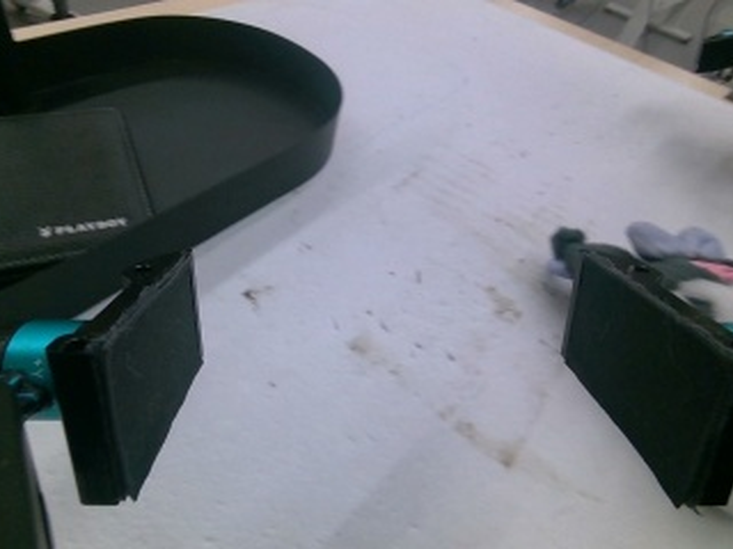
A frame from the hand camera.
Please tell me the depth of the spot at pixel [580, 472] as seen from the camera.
18.7 cm
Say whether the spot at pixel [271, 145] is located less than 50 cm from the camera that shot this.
yes
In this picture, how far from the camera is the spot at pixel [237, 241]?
22.9 cm
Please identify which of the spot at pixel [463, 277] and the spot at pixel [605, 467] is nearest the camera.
the spot at pixel [605, 467]
